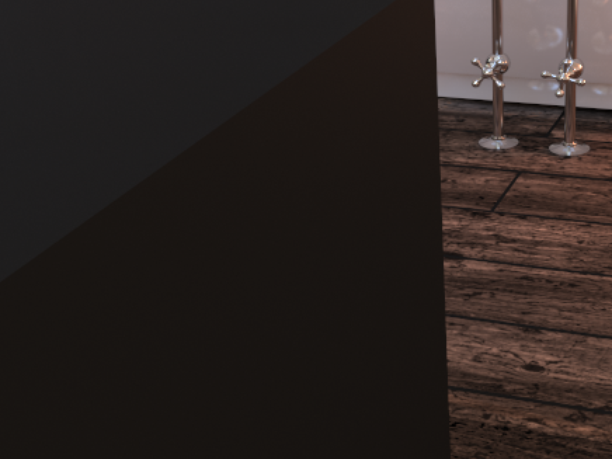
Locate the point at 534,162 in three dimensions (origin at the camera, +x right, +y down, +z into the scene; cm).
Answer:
(48, -14, 259)

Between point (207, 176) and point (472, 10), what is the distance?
87.4 inches

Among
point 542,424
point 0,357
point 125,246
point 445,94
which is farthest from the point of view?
point 445,94

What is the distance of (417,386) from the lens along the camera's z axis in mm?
939

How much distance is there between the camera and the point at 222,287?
62 centimetres

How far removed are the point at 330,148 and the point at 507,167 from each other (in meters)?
1.90

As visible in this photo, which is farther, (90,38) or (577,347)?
(577,347)

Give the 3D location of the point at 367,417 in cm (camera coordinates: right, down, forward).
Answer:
(4, 13, 84)

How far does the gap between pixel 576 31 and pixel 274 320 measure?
196cm

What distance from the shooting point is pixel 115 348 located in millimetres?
534

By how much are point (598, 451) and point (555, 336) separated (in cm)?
31

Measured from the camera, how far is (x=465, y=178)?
99.8 inches

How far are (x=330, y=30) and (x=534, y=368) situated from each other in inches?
47.5

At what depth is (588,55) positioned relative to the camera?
8.83 ft

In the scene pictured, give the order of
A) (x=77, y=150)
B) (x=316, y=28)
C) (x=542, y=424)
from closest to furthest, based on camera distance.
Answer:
(x=77, y=150), (x=316, y=28), (x=542, y=424)

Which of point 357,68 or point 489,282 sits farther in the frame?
point 489,282

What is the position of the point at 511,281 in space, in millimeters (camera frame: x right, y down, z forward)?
(351, 89, 2106)

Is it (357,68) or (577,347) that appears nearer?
(357,68)

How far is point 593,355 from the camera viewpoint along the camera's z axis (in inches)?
73.5

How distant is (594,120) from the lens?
280 centimetres

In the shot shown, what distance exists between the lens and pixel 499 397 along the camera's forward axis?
178cm

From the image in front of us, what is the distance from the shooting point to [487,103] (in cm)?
295

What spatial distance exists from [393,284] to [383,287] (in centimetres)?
2
